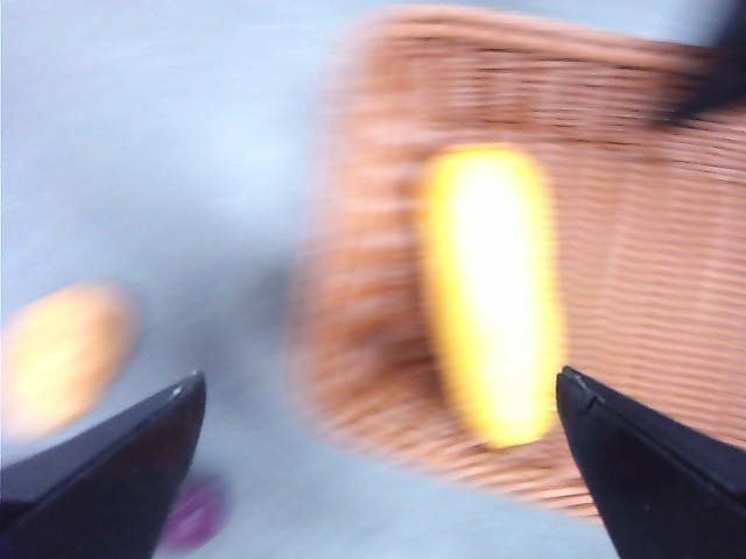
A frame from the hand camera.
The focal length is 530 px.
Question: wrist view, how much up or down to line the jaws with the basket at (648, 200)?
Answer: The TCP, moving up or down in the tool frame to center on the basket, needs to go 12 mm up.

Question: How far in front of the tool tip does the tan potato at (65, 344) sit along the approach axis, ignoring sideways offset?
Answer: In the gripper's forward direction, the gap from the tips to the tan potato at (65, 344) measures 168 mm.

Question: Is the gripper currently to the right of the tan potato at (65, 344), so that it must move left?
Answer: Yep.

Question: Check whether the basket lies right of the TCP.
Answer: Yep.

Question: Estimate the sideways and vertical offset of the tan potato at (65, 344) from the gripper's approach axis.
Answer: Aligning the claw with the tan potato at (65, 344) in the gripper's own frame takes 187 mm left and 74 mm down.

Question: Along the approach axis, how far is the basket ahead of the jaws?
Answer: Only counting the approach direction, the basket is forward of the fingertip plane by 166 mm.

